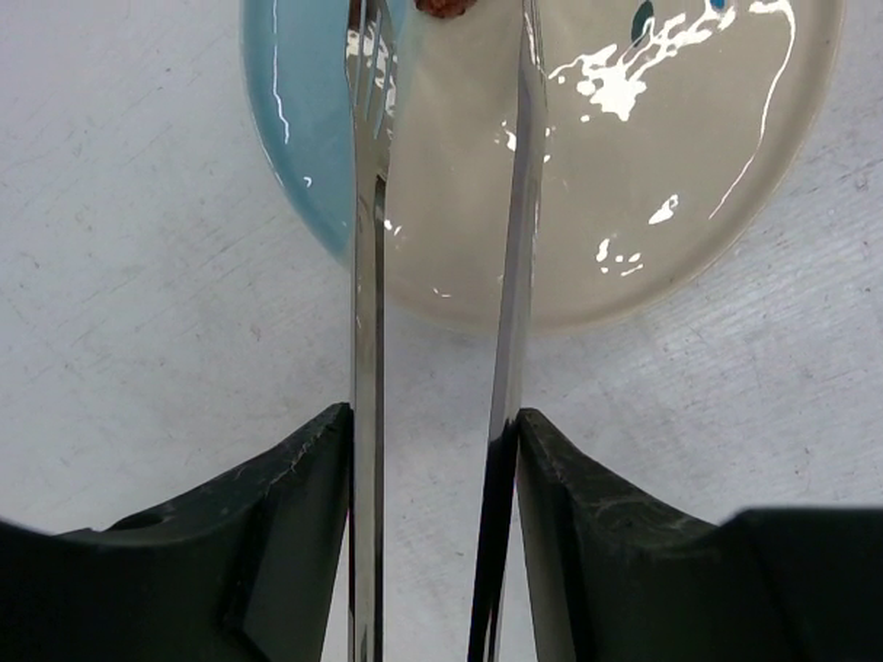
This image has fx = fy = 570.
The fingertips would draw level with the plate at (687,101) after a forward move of 4 inches.
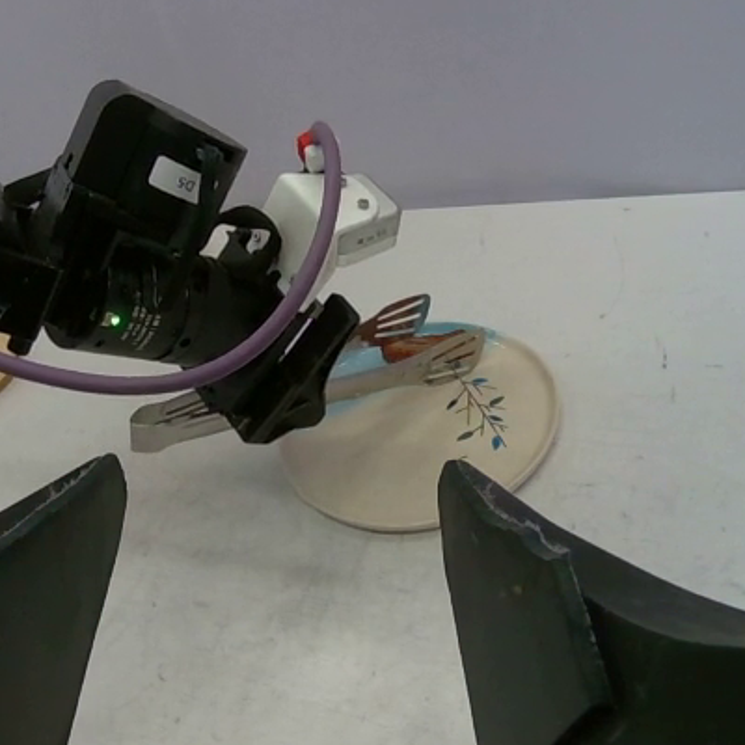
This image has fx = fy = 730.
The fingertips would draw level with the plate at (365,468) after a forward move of 8 inches.
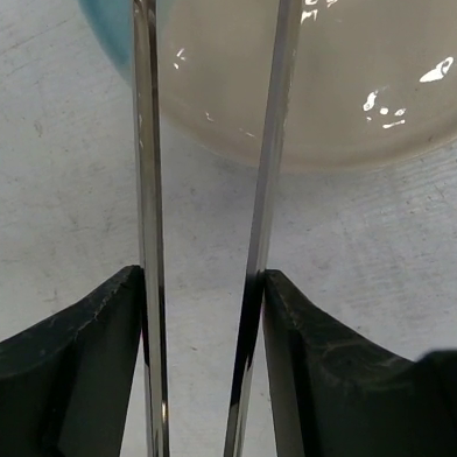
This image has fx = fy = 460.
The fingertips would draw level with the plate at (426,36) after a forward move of 3 inches.
